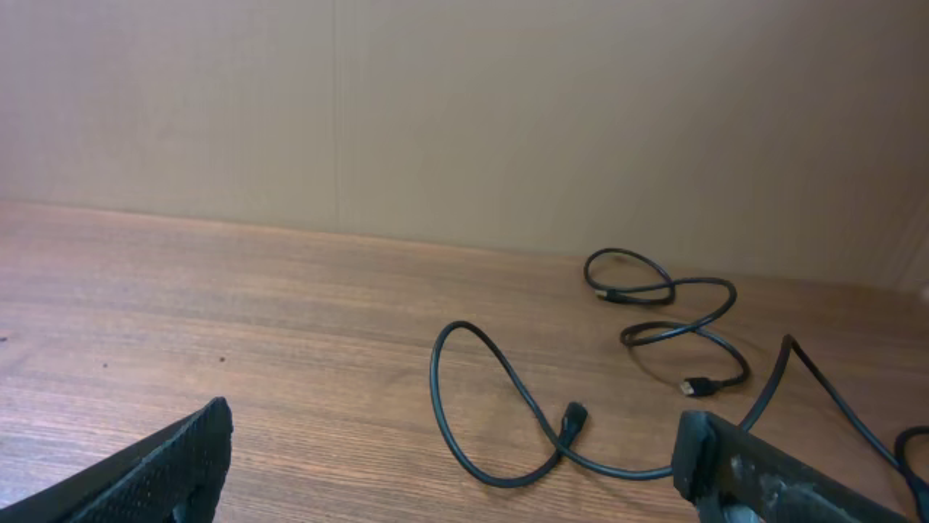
(1) Is the small plug seen at (698, 387) at a distance of less than 190 mm from the tips of the gripper fingers?
Solution: No.
